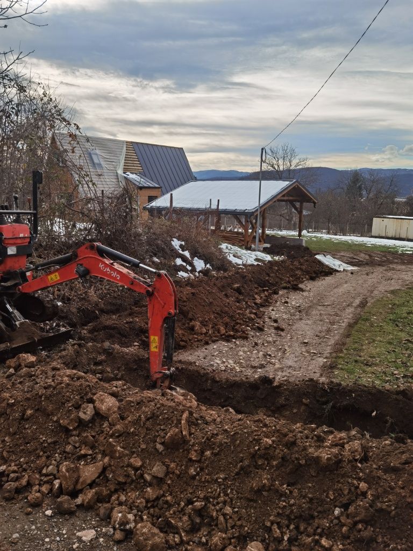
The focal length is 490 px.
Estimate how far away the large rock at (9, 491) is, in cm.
407.0
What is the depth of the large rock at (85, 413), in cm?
467.2
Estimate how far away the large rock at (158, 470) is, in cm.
406.6
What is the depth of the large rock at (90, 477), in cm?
414.1
